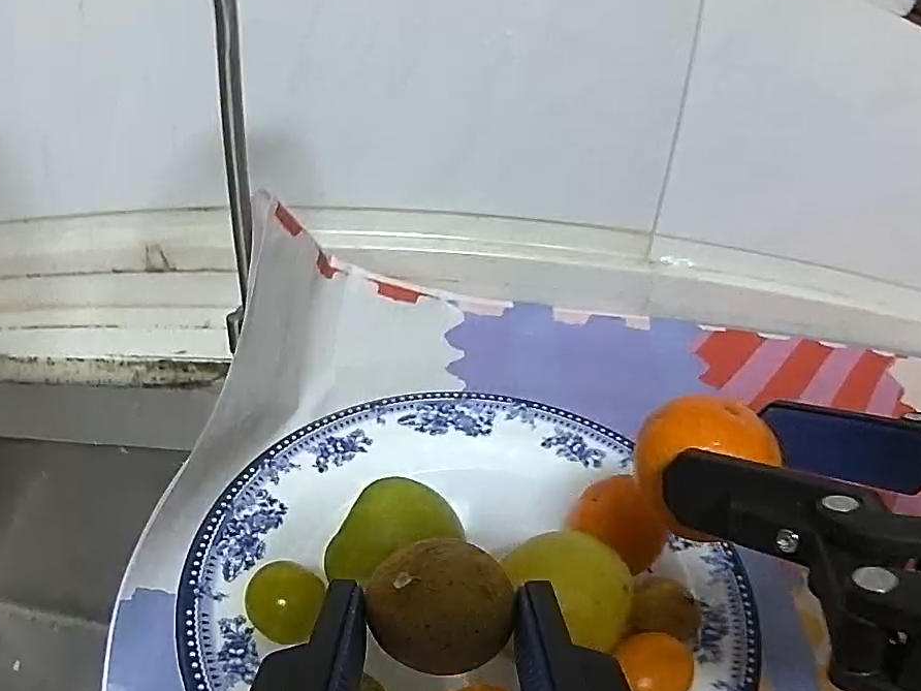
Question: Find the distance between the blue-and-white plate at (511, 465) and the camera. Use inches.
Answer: The blue-and-white plate at (511, 465) sits about 11.3 inches away.

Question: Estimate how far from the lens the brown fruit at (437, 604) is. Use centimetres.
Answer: Around 11.3 centimetres.

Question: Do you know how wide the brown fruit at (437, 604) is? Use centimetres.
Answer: About 2.8 centimetres.

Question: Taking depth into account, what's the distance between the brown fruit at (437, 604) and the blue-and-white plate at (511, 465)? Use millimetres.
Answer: Around 179 millimetres.

